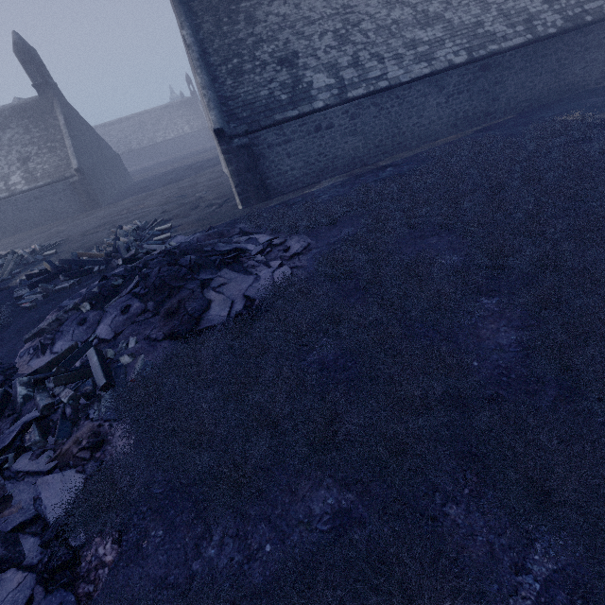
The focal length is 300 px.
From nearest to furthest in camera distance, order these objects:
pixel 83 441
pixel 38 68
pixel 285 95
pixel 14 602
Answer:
pixel 14 602 → pixel 83 441 → pixel 285 95 → pixel 38 68

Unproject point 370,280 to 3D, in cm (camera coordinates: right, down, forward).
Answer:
(137, -45, 615)

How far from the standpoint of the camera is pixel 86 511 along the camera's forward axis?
3.60 m

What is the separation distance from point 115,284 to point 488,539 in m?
8.85

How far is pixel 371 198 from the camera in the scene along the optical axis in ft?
29.6

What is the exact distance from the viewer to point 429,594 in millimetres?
2314

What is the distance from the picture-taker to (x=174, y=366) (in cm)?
502

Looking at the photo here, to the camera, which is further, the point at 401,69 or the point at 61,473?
the point at 401,69

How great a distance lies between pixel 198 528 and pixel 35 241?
992 inches

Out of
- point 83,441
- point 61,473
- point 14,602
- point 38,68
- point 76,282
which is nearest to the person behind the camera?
point 14,602

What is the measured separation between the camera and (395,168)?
42.1 feet

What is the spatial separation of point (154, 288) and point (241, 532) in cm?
597

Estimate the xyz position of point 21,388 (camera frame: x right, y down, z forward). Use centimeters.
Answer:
(-526, 162, 566)

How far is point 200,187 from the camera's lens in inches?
843

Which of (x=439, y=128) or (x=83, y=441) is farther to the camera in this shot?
(x=439, y=128)

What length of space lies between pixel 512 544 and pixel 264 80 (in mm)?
16059

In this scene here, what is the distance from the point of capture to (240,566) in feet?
9.65

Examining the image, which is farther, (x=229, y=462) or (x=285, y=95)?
(x=285, y=95)

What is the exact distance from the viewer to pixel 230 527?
325 cm

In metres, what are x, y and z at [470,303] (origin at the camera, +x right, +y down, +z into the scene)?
(2.67, 0.02, 4.82)

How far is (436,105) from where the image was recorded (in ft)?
46.5

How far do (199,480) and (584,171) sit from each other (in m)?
10.0

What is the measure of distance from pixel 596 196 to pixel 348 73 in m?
11.2
